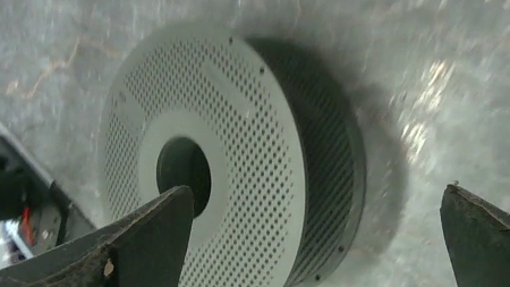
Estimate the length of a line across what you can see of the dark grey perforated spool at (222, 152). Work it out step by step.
Real size ≈ 20.1 cm
Edge pixels: (149, 38), (307, 284)
Size in the image = √((307 - 149)² + (284 - 38)²) = 292 px
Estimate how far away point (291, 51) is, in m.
0.312
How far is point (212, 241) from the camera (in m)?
0.271
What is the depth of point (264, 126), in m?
0.243
